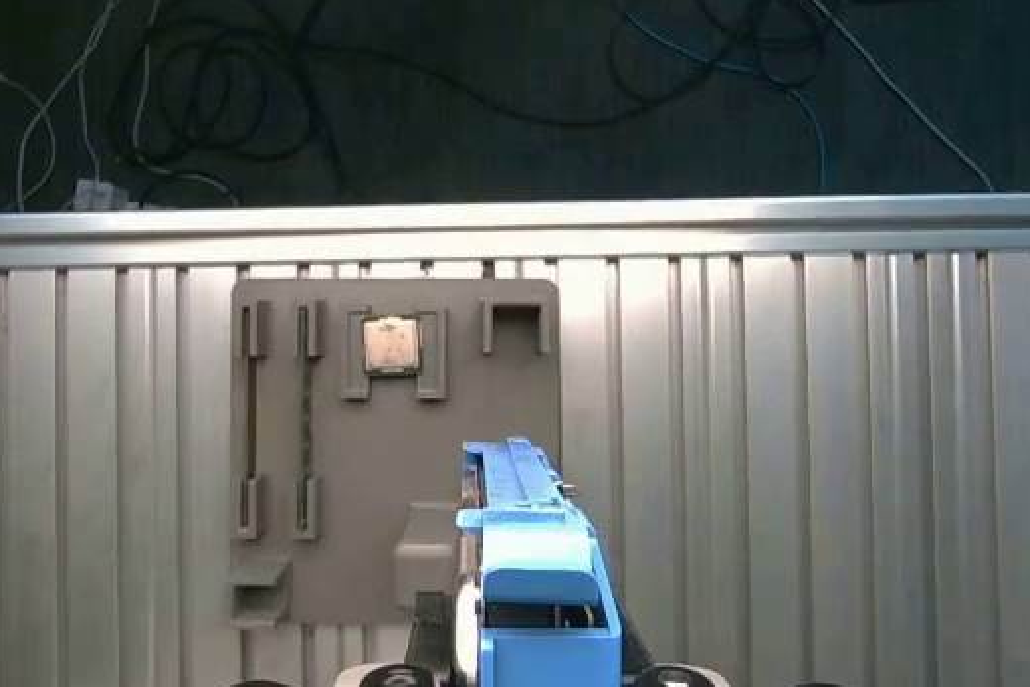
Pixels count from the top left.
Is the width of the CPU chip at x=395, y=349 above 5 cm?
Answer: no
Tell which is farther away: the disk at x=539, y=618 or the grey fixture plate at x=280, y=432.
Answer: Probably the grey fixture plate.
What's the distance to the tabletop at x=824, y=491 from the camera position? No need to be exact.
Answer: About 50 cm from the camera.
